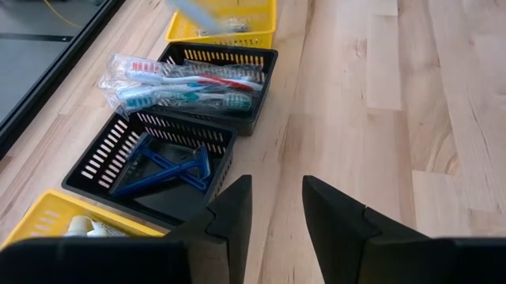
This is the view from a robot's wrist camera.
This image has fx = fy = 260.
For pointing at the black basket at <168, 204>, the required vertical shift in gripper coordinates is down.
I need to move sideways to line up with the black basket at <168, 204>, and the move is 11 cm to the left.
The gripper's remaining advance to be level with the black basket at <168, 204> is 15 cm.
